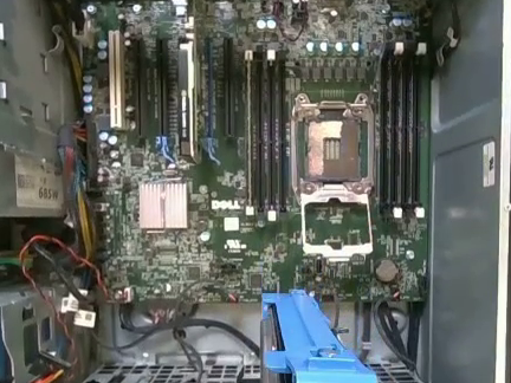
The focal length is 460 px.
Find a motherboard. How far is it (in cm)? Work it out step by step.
Location: (258, 117)
Opposite edges: (89, 140), (427, 137)
Size in the image = sqrt((427 - 89)**2 + (140 - 137)**2) = 338 px
True size ~ 31.5 cm
Depth = focal length * true size / size in the image = 460 * 31.5 / 338 = 42.9 cm
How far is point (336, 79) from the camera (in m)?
0.428
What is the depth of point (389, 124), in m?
0.432
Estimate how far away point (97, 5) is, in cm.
42.1
